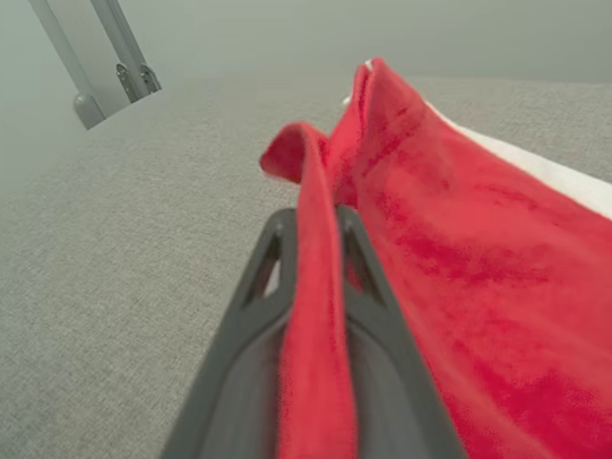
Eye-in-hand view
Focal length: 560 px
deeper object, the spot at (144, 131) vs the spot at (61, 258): the spot at (144, 131)
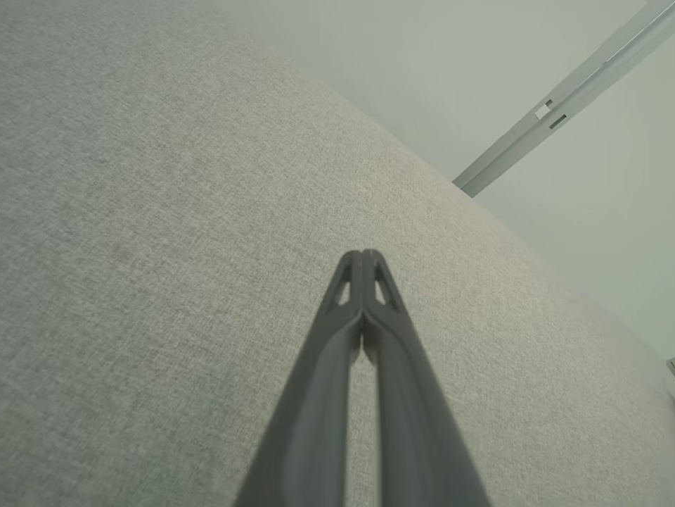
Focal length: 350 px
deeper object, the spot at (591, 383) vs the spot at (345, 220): the spot at (591, 383)
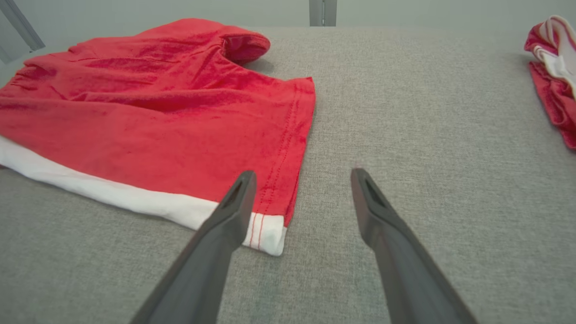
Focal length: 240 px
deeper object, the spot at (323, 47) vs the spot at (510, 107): the spot at (323, 47)
